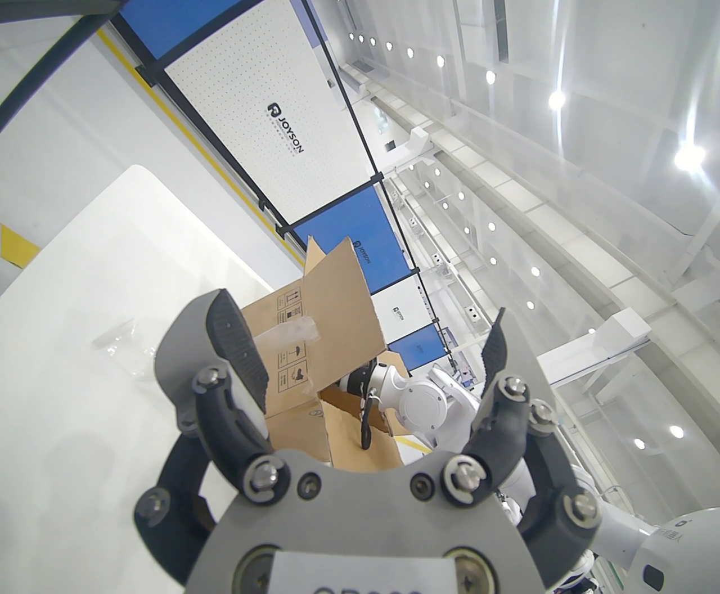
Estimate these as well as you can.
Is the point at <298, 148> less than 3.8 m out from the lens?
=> yes
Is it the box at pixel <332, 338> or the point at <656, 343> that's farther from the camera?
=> the point at <656, 343>
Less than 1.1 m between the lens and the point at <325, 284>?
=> yes
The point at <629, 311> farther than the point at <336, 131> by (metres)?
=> 1.95 m
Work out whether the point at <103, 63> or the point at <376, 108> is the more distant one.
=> the point at <376, 108>
